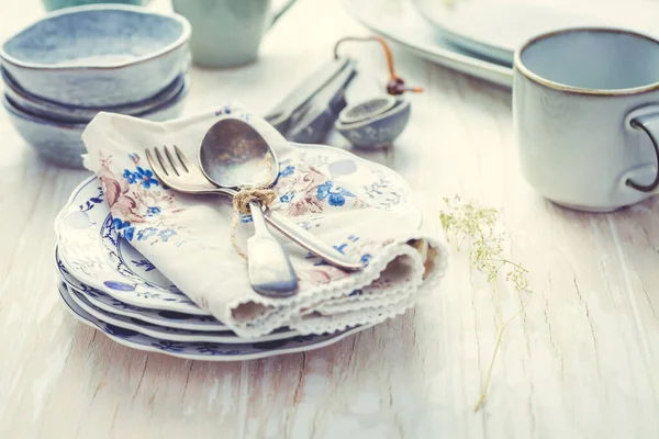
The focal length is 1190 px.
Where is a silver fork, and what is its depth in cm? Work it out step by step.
Position in the image: (276, 220)
Edges: (146, 154), (359, 268)
Span in the image = √((359 - 146)² + (268 - 154)²) = 242 px
Physical span ≈ 13.1 cm
Distance = focal length × physical span / span in the image = 1190 × 13.1 / 242 = 64.4 cm
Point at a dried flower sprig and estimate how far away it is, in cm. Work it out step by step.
Position in the image: (486, 258)
Edges: (470, 203), (481, 405)
Span in the image = √((481 - 470)² + (405 - 203)²) = 202 px
Physical span ≈ 12.1 cm
Distance = focal length × physical span / span in the image = 1190 × 12.1 / 202 = 71.3 cm
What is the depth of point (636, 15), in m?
0.940
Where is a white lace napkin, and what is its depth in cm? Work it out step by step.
Position in the image: (303, 197)
Edges: (86, 164), (435, 279)
Span in the image = √((435 - 86)² + (279 - 164)²) = 367 px
Physical span ≈ 19.7 cm
Distance = focal length × physical span / span in the image = 1190 × 19.7 / 367 = 63.9 cm
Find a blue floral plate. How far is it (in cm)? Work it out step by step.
Position in the image: (160, 293)
Edges: (62, 260), (401, 178)
Span in the image = √((401 - 62)² + (260 - 178)²) = 349 px
Physical span ≈ 19.4 cm
Distance = focal length × physical span / span in the image = 1190 × 19.4 / 349 = 66.1 cm
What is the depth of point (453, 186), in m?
0.777
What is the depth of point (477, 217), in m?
0.716
